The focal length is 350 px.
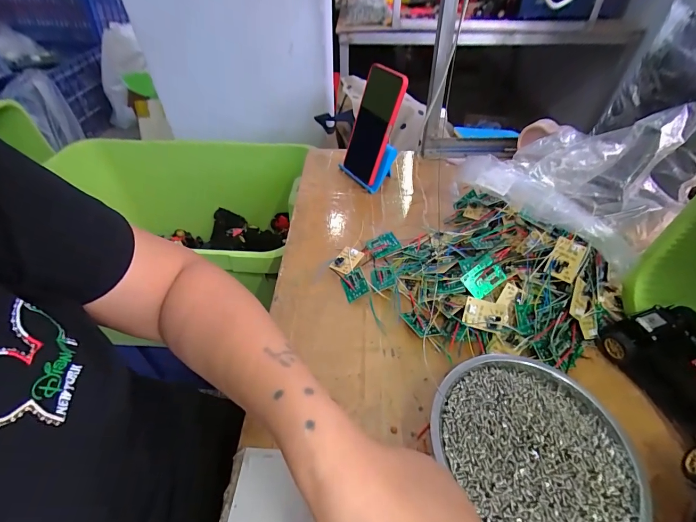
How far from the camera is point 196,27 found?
78.4 cm

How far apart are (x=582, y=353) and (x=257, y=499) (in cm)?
33.3

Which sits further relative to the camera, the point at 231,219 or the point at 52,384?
the point at 231,219

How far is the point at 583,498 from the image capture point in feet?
0.751

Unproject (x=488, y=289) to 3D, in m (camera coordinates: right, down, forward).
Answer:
(0.147, 0.030, 0.361)

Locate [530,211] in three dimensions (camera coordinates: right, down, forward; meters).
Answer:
(0.204, -0.056, 0.388)

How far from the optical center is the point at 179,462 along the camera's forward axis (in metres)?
0.313

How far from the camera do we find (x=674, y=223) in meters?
0.334

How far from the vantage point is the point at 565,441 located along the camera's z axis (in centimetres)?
25.2

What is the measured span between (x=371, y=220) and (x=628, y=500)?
0.385 metres

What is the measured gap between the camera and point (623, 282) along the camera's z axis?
0.383m

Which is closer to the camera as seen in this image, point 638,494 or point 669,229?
point 638,494

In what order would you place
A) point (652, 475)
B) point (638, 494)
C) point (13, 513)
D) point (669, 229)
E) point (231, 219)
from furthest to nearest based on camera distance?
1. point (231, 219)
2. point (669, 229)
3. point (652, 475)
4. point (638, 494)
5. point (13, 513)

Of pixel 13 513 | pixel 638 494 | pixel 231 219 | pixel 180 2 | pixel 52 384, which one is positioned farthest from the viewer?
pixel 231 219

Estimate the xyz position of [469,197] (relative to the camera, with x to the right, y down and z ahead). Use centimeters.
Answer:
(17.3, -9.0, 49.4)

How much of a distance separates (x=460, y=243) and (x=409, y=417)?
21.6cm

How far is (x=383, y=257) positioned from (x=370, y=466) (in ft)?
0.959

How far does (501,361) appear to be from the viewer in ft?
1.001

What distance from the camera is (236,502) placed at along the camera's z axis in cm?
26.1

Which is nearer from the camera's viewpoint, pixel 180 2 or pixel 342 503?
pixel 342 503

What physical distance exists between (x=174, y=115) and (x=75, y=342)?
119.4 centimetres

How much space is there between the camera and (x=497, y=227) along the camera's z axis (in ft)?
1.419

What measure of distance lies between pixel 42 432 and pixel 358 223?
400 mm
